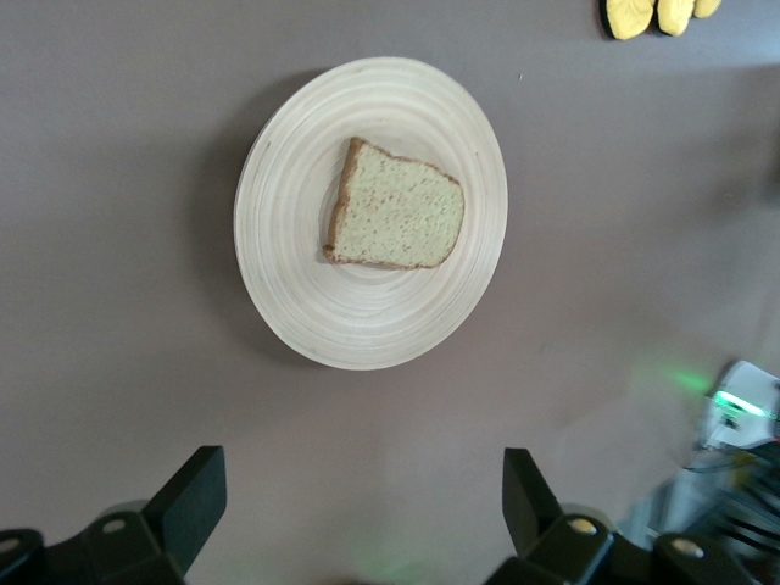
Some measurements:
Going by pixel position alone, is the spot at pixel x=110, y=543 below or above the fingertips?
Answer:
below
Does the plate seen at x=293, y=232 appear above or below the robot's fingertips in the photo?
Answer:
above
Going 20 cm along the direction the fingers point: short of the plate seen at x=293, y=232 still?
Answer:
yes
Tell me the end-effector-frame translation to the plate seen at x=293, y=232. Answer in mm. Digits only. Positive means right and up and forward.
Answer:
-82, 98, 278
